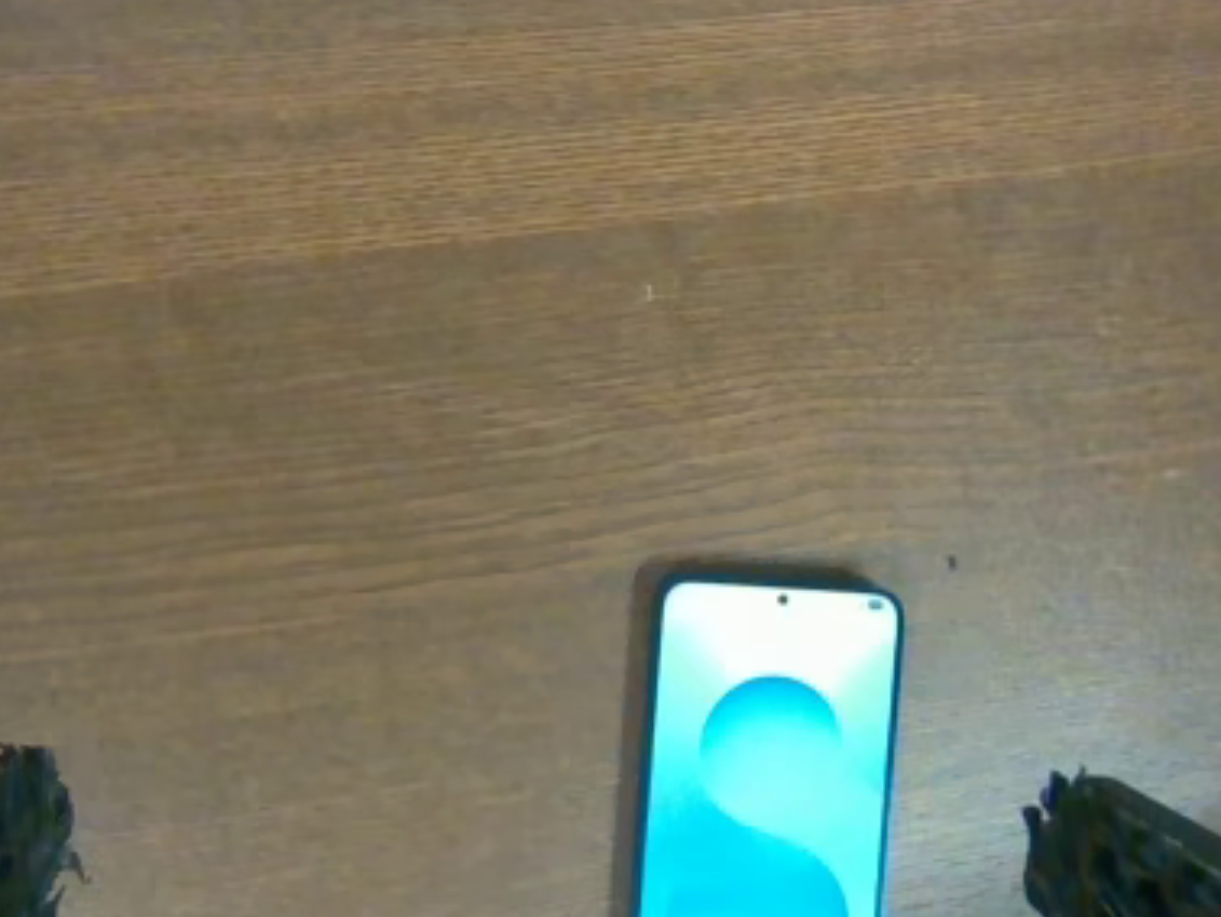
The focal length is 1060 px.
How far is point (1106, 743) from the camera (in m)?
0.339
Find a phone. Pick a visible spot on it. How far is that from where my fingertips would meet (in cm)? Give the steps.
Where the fingertips would meet: at (560, 823), depth ≈ 9.5 cm
Phone: at (775, 665), depth ≈ 31.8 cm
Ahead = object depth − fingertip depth = 31.8 − 9.5 = 22.3 cm
Right of the fingertips ≈ 6.3 cm
Down from the fingertips ≈ 3.1 cm
Straight-line distance = √(ahead² + right² + down²) = √(22.3² + 6.3² + 3.1²) = 23.4 cm
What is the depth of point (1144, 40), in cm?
34.8
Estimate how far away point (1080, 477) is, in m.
0.341
